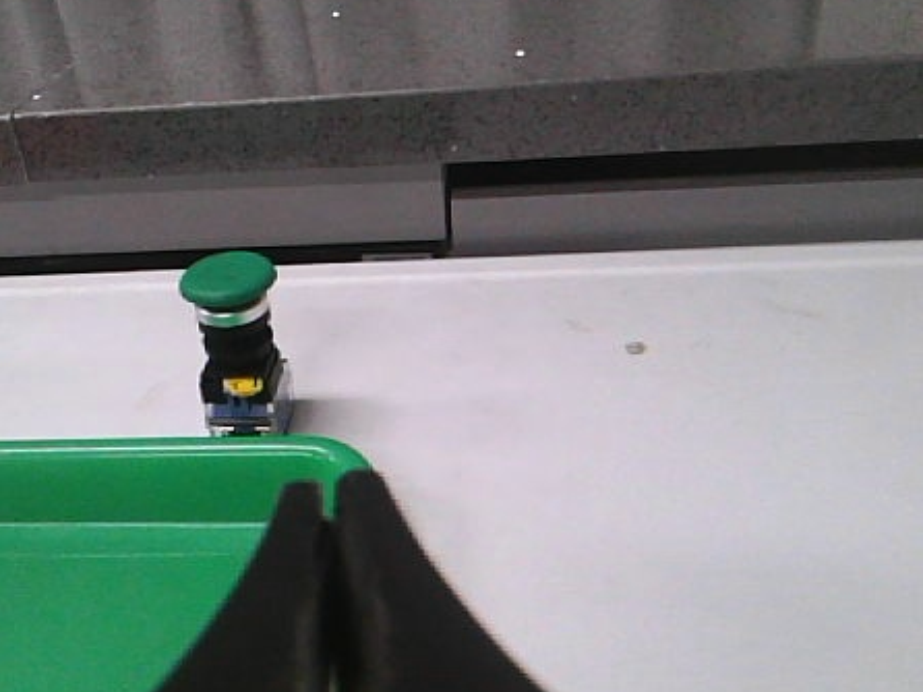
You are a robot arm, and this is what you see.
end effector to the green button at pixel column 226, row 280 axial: 27.3 centimeters
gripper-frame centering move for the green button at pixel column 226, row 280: left: 4.2 centimeters, down: 7.0 centimeters
